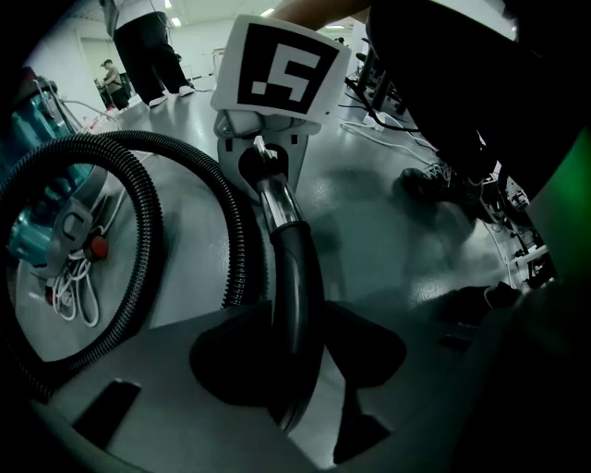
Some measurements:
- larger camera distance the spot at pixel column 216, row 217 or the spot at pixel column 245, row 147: The spot at pixel column 216, row 217.
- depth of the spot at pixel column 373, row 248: 8 inches.
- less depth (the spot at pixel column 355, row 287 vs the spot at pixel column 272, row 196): The spot at pixel column 272, row 196.
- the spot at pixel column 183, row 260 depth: 6 inches.
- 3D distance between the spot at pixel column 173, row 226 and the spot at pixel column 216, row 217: 3 inches.
